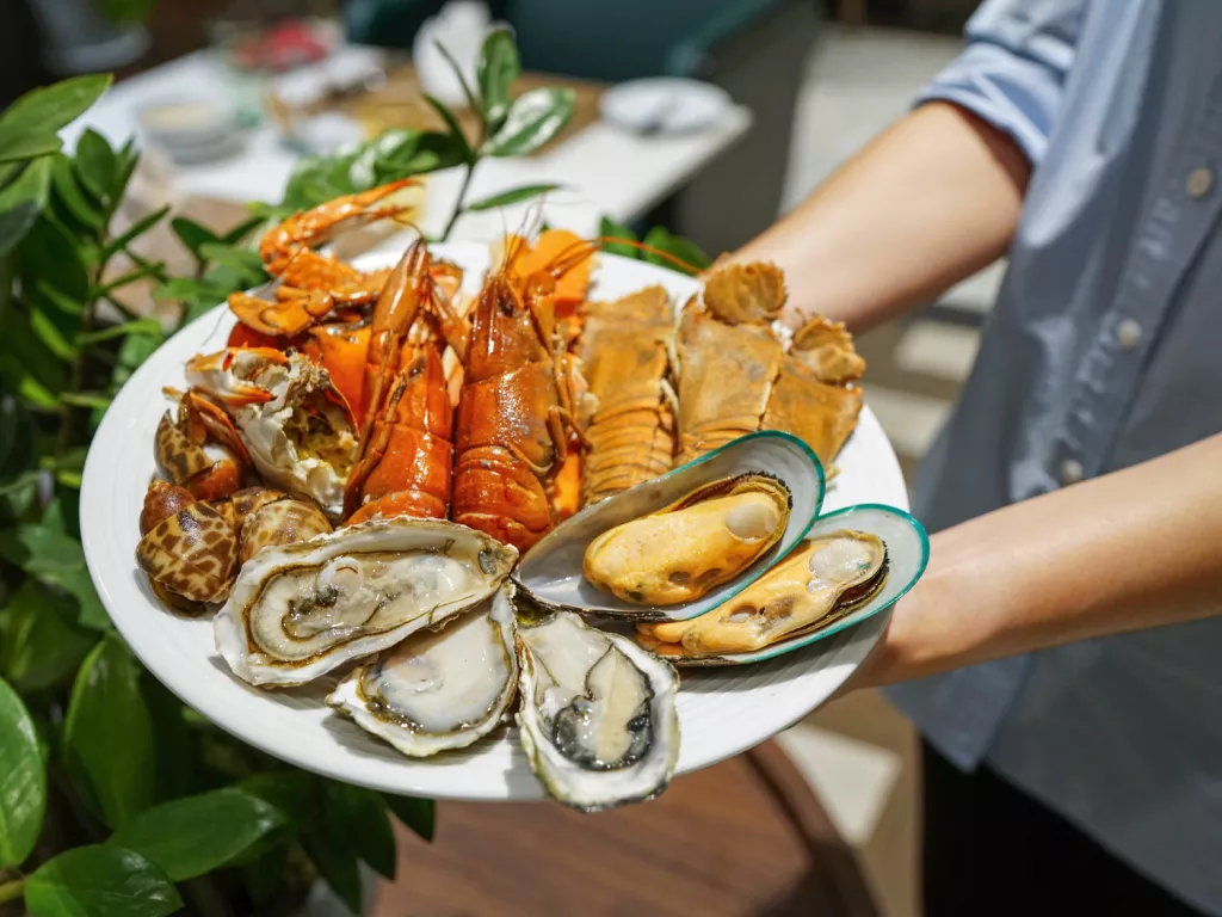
bigger object the oyster on half shell seen at [352, 596] | the white plate seen at [338, 739] ... The white plate
the oyster on half shell seen at [352, 596] range from camera ... 0.440 meters
distance camera to the white plate seen at [338, 739] ... 0.395 meters
